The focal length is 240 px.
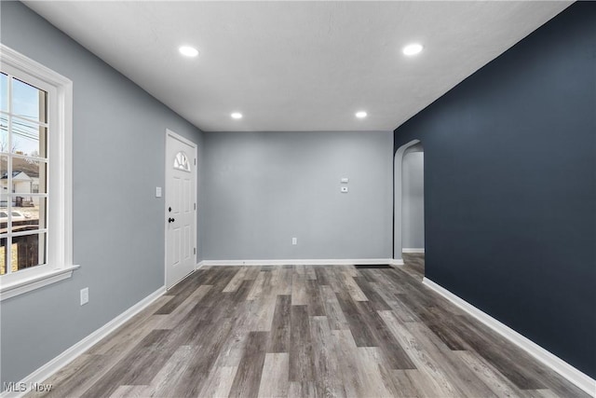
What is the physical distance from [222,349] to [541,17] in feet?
10.9

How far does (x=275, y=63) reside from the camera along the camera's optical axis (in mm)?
2172

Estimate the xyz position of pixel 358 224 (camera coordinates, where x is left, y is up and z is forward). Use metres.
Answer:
(-1.08, -0.45, 4.39)

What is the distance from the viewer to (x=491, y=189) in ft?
7.43

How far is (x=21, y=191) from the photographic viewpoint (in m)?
1.58

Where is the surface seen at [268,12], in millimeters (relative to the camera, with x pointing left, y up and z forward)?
(188, 1196, 1570)

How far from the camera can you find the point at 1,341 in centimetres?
138

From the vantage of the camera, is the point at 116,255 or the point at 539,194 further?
the point at 116,255

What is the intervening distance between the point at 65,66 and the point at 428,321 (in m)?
3.69

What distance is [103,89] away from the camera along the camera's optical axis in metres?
2.13

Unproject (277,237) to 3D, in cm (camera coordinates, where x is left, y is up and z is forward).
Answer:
(36, -69, 439)

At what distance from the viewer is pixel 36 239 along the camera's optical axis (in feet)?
5.50

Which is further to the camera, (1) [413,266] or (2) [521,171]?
(1) [413,266]

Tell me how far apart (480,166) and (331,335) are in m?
2.13

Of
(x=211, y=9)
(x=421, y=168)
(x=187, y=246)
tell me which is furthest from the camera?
(x=421, y=168)

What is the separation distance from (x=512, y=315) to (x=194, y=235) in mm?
4064

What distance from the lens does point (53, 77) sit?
1.70 metres

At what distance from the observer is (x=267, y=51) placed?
199 centimetres

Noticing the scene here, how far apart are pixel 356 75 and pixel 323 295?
8.12 feet

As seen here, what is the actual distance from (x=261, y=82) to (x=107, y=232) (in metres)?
2.02

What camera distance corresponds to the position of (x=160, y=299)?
288 cm

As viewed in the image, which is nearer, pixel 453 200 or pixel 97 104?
pixel 97 104

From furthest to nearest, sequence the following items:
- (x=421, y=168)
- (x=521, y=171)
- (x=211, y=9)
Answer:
(x=421, y=168)
(x=521, y=171)
(x=211, y=9)
